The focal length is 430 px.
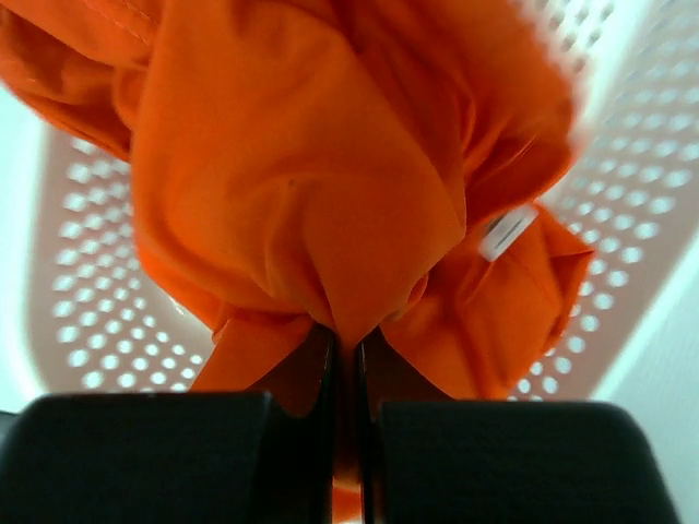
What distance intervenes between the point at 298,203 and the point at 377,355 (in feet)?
0.14

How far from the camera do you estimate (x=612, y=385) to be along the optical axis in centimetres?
25.7

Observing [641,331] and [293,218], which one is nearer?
[293,218]

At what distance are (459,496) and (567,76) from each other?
242 mm

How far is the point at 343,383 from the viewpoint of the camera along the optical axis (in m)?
0.10

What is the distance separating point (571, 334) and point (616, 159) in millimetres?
102

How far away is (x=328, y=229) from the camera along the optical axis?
11.0 centimetres

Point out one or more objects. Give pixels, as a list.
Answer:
- white perforated plastic basket (78, 328)
- bunched orange t-shirt (296, 164)

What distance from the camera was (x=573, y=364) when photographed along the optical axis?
0.839 feet

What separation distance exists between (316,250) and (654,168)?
8.42 inches

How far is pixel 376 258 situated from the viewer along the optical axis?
4.33 inches

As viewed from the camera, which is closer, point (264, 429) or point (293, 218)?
point (264, 429)

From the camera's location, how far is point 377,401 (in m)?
0.07

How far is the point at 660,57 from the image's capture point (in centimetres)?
21.5

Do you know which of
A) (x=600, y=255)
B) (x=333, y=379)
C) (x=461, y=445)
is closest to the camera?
(x=461, y=445)

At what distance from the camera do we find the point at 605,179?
0.760 feet

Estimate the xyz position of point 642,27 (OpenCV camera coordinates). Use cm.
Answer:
(14.5, -11.9, 21.2)

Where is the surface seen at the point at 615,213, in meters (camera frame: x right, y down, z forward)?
(0.145, -0.029, 0.235)
